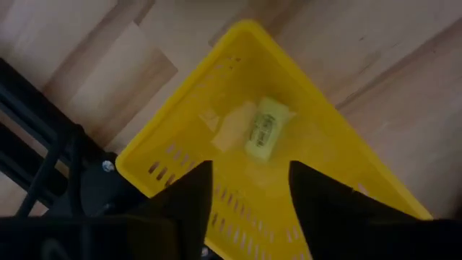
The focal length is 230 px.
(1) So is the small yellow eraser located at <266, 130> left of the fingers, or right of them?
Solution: right
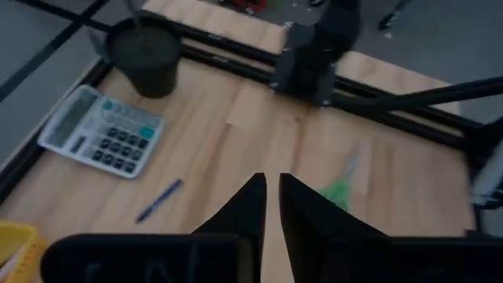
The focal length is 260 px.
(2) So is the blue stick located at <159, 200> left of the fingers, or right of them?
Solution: left
